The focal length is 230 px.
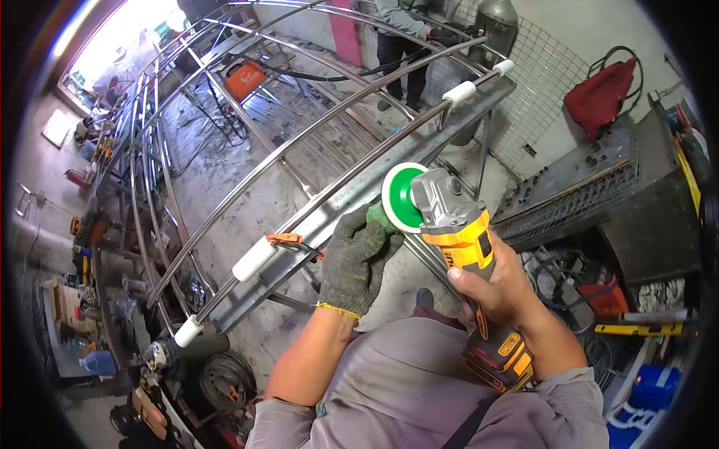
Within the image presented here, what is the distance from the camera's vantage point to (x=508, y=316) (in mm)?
214

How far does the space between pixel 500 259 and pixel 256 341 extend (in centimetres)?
176.5

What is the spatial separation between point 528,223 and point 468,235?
1271 millimetres

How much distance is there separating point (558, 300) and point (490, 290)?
1553mm

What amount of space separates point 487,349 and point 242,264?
0.521 m

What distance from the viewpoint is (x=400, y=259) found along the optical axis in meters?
1.572

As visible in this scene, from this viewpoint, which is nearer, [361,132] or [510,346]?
[510,346]

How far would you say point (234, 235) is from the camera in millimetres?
1748

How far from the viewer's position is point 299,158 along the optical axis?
5.970 feet

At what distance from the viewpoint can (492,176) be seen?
1724 mm

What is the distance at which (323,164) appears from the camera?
1780mm

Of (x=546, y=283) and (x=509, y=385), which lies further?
(x=546, y=283)

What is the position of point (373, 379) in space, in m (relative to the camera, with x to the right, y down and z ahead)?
(0.014, 0.250, 0.326)

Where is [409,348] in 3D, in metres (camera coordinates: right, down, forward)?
(0.082, 0.221, 0.383)

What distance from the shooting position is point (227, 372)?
1.169 meters

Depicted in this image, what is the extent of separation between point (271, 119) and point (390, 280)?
1886mm

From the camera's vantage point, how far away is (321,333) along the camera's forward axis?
30.5 centimetres

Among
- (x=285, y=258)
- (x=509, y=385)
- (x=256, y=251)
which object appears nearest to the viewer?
(x=509, y=385)

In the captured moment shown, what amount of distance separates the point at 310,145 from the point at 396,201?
182.3 cm

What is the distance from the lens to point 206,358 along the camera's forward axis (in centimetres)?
113.2

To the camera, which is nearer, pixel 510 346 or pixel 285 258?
pixel 510 346

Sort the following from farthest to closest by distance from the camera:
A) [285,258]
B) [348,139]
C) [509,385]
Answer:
[348,139] > [285,258] > [509,385]

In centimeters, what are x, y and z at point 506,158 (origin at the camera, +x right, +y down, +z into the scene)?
(120.1, -60.4, 163.5)
